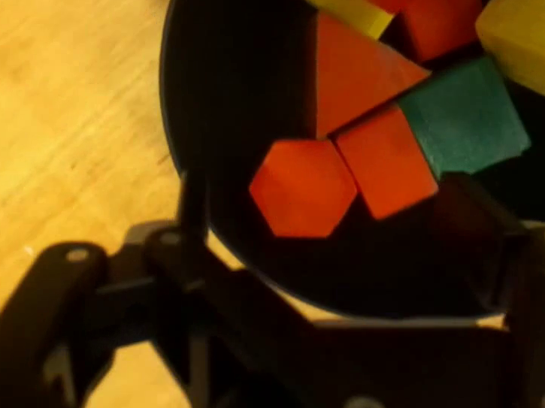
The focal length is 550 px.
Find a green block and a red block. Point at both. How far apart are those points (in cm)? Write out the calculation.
Green block: pixel (458, 107), depth ≈ 21.1 cm
Red block: pixel (441, 13), depth ≈ 21.2 cm
Offset in the image plane ≈ 3.7 cm
Depth offset = 21.2 − 21.1 = 0.1 cm
Total distance = √(offset in the image plane² + depth offset²) = √(3.7² + 0.1²) = 3.7 cm
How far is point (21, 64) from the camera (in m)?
0.260
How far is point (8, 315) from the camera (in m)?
0.094
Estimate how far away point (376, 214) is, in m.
0.215
